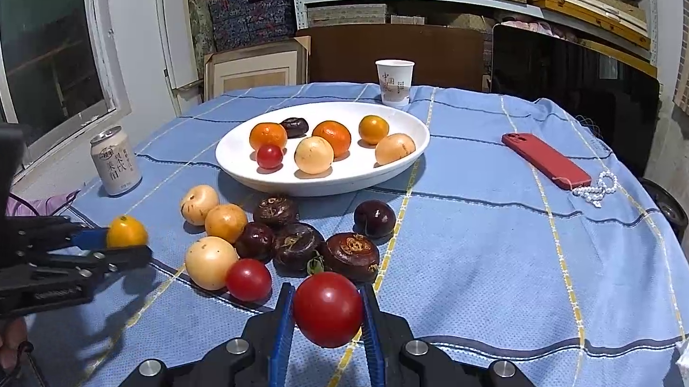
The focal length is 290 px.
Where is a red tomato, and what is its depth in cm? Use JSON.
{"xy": [327, 310], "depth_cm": 10.7}
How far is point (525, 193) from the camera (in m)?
0.27
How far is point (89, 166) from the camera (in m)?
1.00
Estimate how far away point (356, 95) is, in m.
0.59
